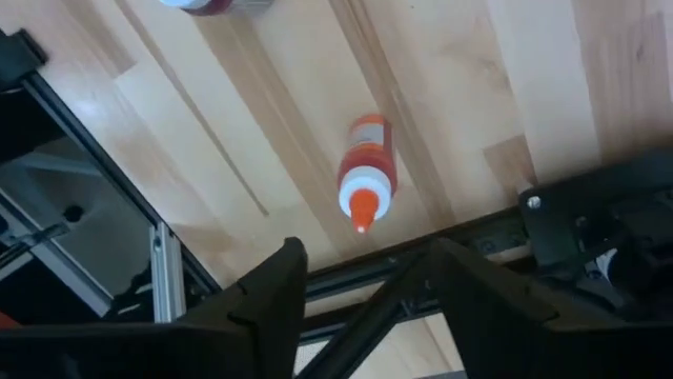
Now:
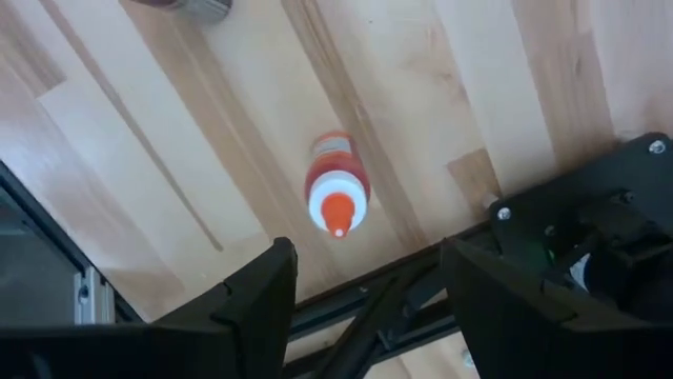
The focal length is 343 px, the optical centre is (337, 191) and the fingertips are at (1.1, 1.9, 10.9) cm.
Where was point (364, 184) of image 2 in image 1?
[391, 179]
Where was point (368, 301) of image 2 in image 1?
[395, 272]
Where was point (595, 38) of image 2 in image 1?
[664, 21]
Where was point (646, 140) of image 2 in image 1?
out of view
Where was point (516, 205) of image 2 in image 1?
[548, 195]
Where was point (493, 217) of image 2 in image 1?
[523, 204]
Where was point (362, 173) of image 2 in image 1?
[390, 166]
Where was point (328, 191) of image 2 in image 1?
[356, 186]
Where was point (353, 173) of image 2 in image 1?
[381, 168]
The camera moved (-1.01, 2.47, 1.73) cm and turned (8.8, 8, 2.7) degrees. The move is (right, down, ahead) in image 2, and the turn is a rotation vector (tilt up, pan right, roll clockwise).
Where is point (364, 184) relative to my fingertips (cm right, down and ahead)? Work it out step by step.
In image 1: (391, 179)
Lens distortion: small
Without the rotation = (391, 179) rotated by (-8.8, -8, -2.7) degrees = (343, 230)
Disparity in y = 230 − 184 = 46 px
Pixels from centre = 230 − 191 = 39 px
Depth = (focal length × move down − pixels from centre × move ahead) ÷ disparity = (343 × 2.47 − 39 × 1.73) ÷ 46 = (847.21 − 67.47) ÷ 46 = 779.74 ÷ 46 = 17.0 cm
Right of the camera = (x − centre x) × depth ÷ focal length = (364 − 337) × 17.0 ÷ 343 = 1.3 cm
Down from the camera = (y − centre y) × depth ÷ focal length = (184 − 191) × 17.0 ÷ 343 = -0.3 cm
Offset = (right, down, depth) − fingertips = (1.3, -0.3, 17.0) − (1.1, 1.9, 10.9) = (0.2, -2.2, 6.1) cm
Is that point where the fingertips would close? no
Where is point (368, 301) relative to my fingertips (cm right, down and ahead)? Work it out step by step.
In image 1: (395, 272)
Lens distortion: small
Without the rotation = (395, 272) rotated by (-8.8, -8, -2.7) degrees = (353, 327)
Disparity in y = 327 − 301 = 26 px
Pixels from centre = 327 − 191 = 136 px
Depth = (focal length × move down − pixels from centre × move ahead) ÷ disparity = (343 × 2.47 − 136 × 1.73) ÷ 26 = (847.21 − 235.28) ÷ 26 = 611.93 ÷ 26 = 23.5 cm
Right of the camera = (x − centre x) × depth ÷ focal length = (368 − 337) × 23.5 ÷ 343 = 2.1 cm
Down from the camera = (y − centre y) × depth ÷ focal length = (301 − 191) × 23.5 ÷ 343 = 7.5 cm
Offset = (right, down, depth) − fingertips = (2.1, 7.5, 23.5) − (1.1, 1.9, 10.9) = (1.0, 5.6, 12.6) cm
Is that point where the fingertips would close? no
